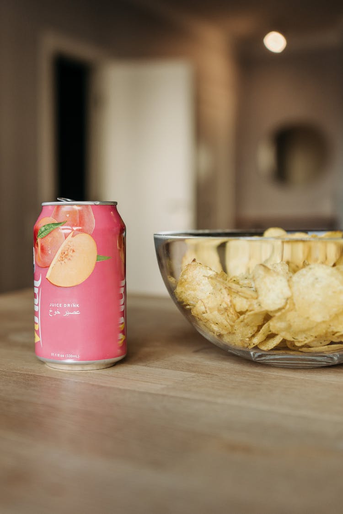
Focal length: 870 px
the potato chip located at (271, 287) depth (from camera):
59.4cm
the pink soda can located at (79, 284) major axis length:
12.0cm
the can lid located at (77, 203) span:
5.3cm
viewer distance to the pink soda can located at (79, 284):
61.9cm
